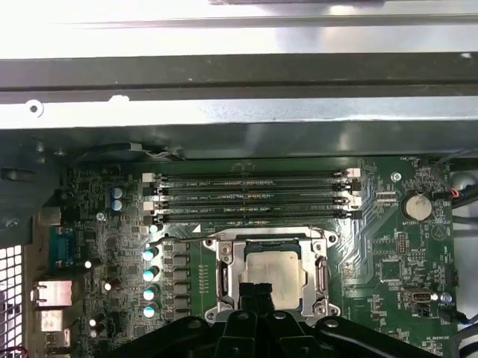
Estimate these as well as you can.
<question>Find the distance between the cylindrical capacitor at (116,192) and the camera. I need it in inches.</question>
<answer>The camera is 8.6 inches from the cylindrical capacitor at (116,192).</answer>
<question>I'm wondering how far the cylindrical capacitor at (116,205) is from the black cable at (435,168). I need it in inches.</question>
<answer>The distance is about 9.3 inches.</answer>
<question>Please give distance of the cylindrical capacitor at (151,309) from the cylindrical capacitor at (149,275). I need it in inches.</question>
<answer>Best guess: 1.0 inches.</answer>
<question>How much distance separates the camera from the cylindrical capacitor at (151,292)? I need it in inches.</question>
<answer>About 8.5 inches.</answer>
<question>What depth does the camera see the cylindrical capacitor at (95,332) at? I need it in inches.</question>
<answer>I'd say 8.3 inches.</answer>
